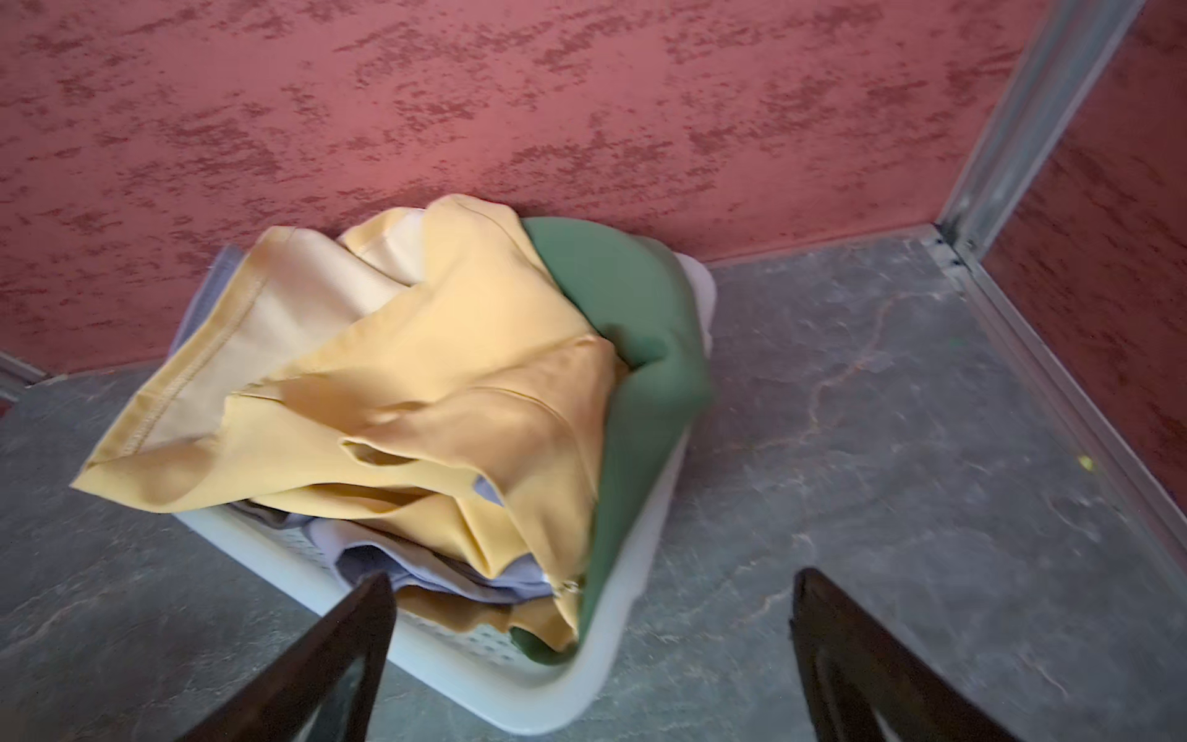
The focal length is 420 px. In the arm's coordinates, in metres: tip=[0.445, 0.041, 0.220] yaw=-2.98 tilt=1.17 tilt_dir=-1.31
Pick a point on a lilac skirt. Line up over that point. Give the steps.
Lilac skirt: at (450, 572)
Going straight down, the gripper lands at: (660, 678)
Offset right in the picture ≈ -0.098 m
Offset up in the picture ≈ 0.039 m
Picture right, in the arm's axes = (cos(yaw), sin(yaw)) = (cos(-2.98), sin(-2.98)) = (-0.987, -0.161)
Picture up, in the arm's axes = (-sin(yaw), cos(yaw)) = (0.161, -0.987)
Move = offset right × picture right + offset up × picture up = -0.098 × (-0.987, -0.161) + 0.039 × (0.161, -0.987) = (0.103, -0.023) m
Goal = tip + move = (0.445, 0.041) + (0.103, -0.023) = (0.548, 0.018) m
Length of the move = √(0.103² + (-0.023)²) = 0.106 m
Lined up before moving (within 0.02 m)? 0.106 ≥ 0.02, so no
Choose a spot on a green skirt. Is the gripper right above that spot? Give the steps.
Green skirt: at (617, 289)
Going straight down, the gripper lands at: (660, 678)
Offset right in the picture ≈ 0.006 m, after correcting for the viewing angle (in raw pixels, the point is left of the landing spot)
Offset up in the picture ≈ 0.176 m
Picture right, in the arm's axes = (cos(yaw), sin(yaw)) = (cos(-2.98), sin(-2.98)) = (-0.987, -0.161)
Picture up, in the arm's axes = (-sin(yaw), cos(yaw)) = (0.161, -0.987)
Move = offset right × picture right + offset up × picture up = 0.006 × (-0.987, -0.161) + 0.176 × (0.161, -0.987) = (0.022, -0.175) m
Goal = tip + move = (0.445, 0.041) + (0.022, -0.175) = (0.467, -0.134) m
Length of the move = √(0.022² + (-0.175)²) = 0.176 m
Lined up (within 0.02 m)? 0.176 ≥ 0.02, so no
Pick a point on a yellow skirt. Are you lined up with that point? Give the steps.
Yellow skirt: at (450, 359)
Going straight down, the gripper lands at: (660, 678)
Offset right in the picture ≈ -0.127 m
Offset up in the picture ≈ 0.182 m
Picture right, in the arm's axes = (cos(yaw), sin(yaw)) = (cos(-2.98), sin(-2.98)) = (-0.987, -0.161)
Picture up, in the arm's axes = (-sin(yaw), cos(yaw)) = (0.161, -0.987)
Move = offset right × picture right + offset up × picture up = -0.127 × (-0.987, -0.161) + 0.182 × (0.161, -0.987) = (0.155, -0.159) m
Goal = tip + move = (0.445, 0.041) + (0.155, -0.159) = (0.600, -0.118) m
Length of the move = √(0.155² + (-0.159)²) = 0.222 m
Lined up (within 0.02 m)? 0.222 ≥ 0.02, so no
